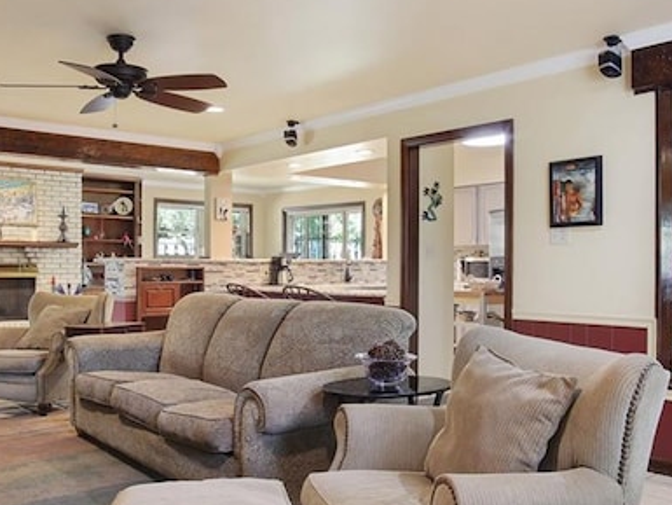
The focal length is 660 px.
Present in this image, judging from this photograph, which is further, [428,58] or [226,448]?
[428,58]

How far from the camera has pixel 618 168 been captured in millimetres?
4073

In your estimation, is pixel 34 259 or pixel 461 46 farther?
pixel 34 259

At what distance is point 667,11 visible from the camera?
11.9 feet

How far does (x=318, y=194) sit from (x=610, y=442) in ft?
33.0

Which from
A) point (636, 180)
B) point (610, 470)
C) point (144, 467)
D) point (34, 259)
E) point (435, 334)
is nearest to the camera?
point (610, 470)

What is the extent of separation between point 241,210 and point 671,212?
29.7ft

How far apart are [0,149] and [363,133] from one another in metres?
3.35

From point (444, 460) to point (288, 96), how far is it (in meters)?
3.88

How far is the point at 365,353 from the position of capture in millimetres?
2820

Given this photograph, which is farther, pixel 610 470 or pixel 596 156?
pixel 596 156

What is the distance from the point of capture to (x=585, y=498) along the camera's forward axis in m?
1.65

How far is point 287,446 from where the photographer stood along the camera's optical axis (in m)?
2.75

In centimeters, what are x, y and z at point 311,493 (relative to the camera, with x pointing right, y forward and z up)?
(-8, 200, -74)

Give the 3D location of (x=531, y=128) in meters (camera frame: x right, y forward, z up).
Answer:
(1.30, 4.52, 0.83)

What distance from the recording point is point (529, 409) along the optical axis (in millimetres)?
1852

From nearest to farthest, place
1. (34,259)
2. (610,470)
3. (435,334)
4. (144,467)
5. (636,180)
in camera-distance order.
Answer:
(610,470)
(144,467)
(636,180)
(435,334)
(34,259)

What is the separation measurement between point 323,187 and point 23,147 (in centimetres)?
609

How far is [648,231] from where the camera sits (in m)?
3.94

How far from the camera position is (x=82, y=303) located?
5.02 meters

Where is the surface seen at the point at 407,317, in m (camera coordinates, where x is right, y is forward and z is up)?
(0.33, 3.09, -0.30)

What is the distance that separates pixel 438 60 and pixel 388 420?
2.85 metres

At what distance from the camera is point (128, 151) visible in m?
6.69
